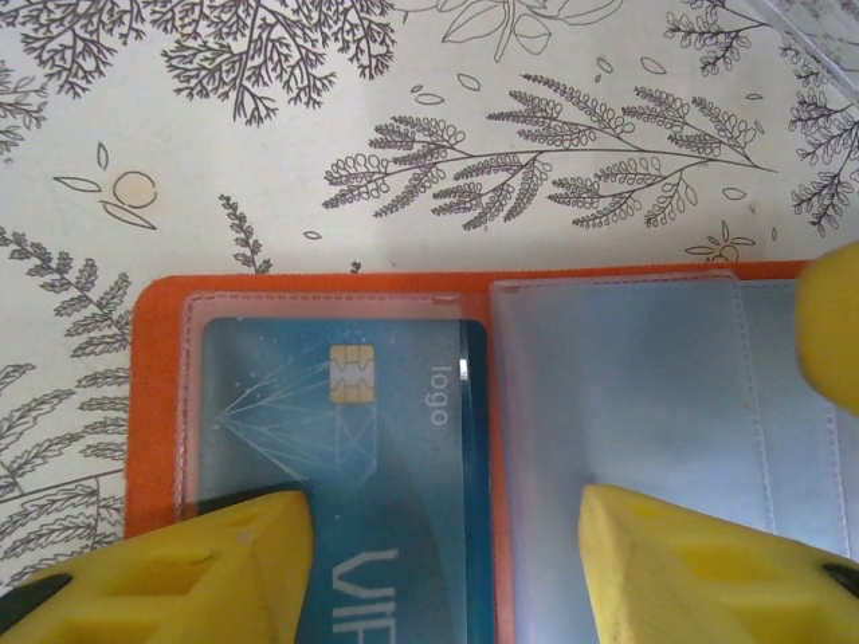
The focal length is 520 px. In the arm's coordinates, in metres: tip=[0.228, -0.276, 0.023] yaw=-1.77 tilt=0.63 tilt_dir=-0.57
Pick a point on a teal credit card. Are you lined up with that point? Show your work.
Teal credit card: pixel (350, 430)
Where the gripper would land if it went straight down: (434, 506)
Gap right in the image ~ -0.016 m
Gap up in the image ~ 0.015 m
Image right, in the arm's axes = (cos(yaw), sin(yaw)) = (cos(-1.77), sin(-1.77)) = (-0.198, -0.980)
Image up, in the arm's axes = (-sin(yaw), cos(yaw)) = (0.980, -0.198)
Move = gap right * image right + gap up * image up = -0.016 * (-0.198, -0.980) + 0.015 * (0.980, -0.198) = (0.018, 0.013) m
Goal = tip + move = (0.228, -0.276) + (0.018, 0.013) = (0.246, -0.263) m
Distance to move = sqrt(0.018**2 + 0.013**2) = 0.022 m
Lined up (within 0.02 m)? 0.022 >= 0.02, so no
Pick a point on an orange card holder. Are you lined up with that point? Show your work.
Orange card holder: pixel (149, 404)
Where the gripper would land if it went straight down: (434, 506)
Gap right in the image ~ -0.052 m
Gap up in the image ~ 0.021 m
Image right, in the arm's axes = (cos(yaw), sin(yaw)) = (cos(-1.77), sin(-1.77)) = (-0.198, -0.980)
Image up, in the arm's axes = (-sin(yaw), cos(yaw)) = (0.980, -0.198)
Move = gap right * image right + gap up * image up = -0.052 * (-0.198, -0.980) + 0.021 * (0.980, -0.198) = (0.031, 0.047) m
Goal = tip + move = (0.228, -0.276) + (0.031, 0.047) = (0.259, -0.229) m
Distance to move = sqrt(0.031**2 + 0.047**2) = 0.056 m
Lined up (within 0.02 m)? 0.056 >= 0.02, so no
